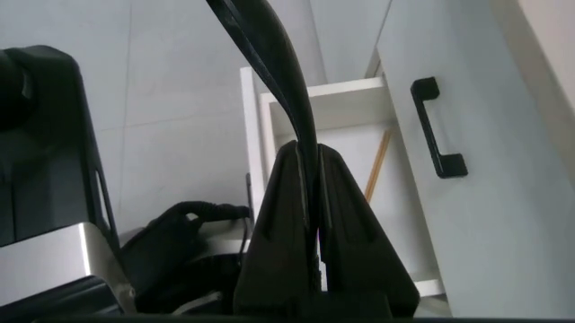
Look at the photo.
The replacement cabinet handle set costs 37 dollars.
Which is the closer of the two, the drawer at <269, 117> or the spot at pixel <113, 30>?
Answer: The drawer at <269, 117>.
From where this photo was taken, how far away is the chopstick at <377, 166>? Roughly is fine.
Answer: 56cm.
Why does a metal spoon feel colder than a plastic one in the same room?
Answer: Metal conducts heat away from your hand faster than plastic does.
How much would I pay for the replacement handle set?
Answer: 37 dollars
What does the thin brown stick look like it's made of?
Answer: Wood
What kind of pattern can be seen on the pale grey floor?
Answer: Thin lines between large tiles
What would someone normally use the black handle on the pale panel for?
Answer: It is used for pulling the panel open or pushing it shut.
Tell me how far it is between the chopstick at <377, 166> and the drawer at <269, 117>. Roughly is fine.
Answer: 24cm.
